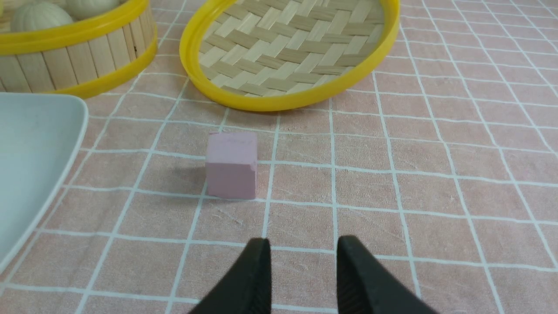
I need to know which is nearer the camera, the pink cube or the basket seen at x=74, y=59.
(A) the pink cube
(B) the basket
A
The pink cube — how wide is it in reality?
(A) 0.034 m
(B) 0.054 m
A
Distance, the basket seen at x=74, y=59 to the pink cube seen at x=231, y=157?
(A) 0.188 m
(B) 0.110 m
A
